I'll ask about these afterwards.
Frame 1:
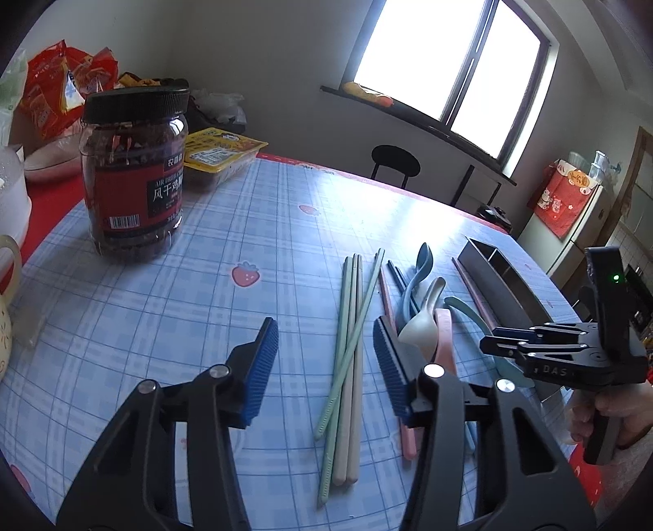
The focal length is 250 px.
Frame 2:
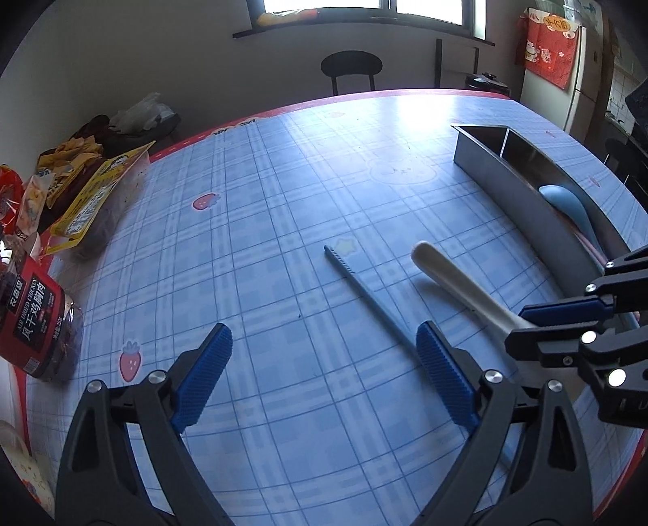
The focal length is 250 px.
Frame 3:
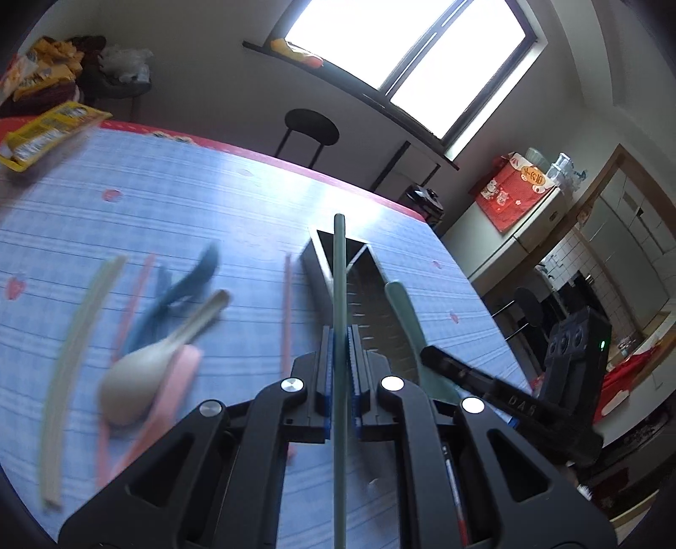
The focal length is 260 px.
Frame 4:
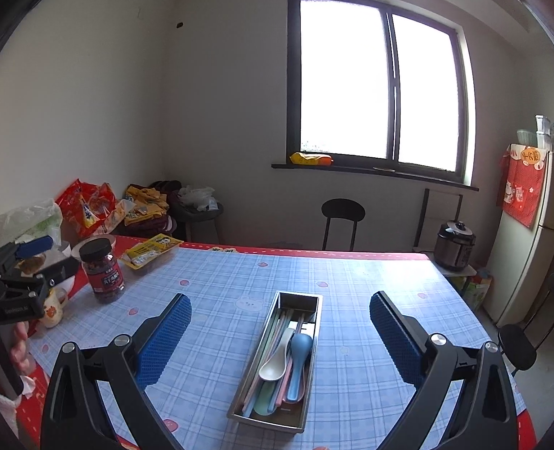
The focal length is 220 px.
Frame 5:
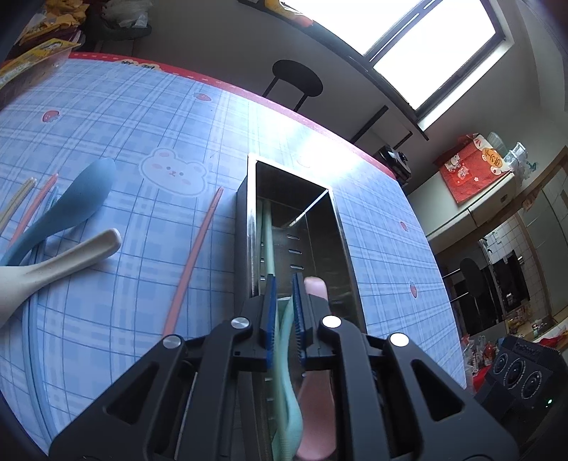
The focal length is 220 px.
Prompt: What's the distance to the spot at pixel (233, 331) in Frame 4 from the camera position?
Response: 38.4 centimetres

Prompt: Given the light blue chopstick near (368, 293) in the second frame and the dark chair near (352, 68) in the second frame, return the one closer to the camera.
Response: The light blue chopstick

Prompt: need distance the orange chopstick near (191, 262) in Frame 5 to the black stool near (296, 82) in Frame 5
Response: 93.9 centimetres

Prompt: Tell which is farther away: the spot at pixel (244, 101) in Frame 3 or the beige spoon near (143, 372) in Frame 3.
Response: The spot at pixel (244, 101) in Frame 3

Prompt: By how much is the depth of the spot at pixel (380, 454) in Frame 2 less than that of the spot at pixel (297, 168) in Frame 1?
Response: 37.1 centimetres

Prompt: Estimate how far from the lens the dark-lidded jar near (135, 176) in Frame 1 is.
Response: 13.1 centimetres

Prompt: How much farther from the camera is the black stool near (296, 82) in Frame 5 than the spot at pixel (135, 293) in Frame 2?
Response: 64.5 centimetres

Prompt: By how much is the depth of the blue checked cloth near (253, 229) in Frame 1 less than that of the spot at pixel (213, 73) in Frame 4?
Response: 88.8 centimetres

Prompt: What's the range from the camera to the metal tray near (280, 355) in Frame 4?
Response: 30.7 centimetres

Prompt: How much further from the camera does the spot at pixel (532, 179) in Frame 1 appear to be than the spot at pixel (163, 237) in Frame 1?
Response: 126.0 centimetres

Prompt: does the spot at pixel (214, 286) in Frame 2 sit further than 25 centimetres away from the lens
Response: No

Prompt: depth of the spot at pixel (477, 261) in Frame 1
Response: 33.1 centimetres

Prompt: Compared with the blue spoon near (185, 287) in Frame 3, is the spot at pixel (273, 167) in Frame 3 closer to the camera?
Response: No

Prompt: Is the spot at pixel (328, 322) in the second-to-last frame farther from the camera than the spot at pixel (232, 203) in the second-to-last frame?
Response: No

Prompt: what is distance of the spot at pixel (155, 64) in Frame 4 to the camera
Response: 100.6 centimetres

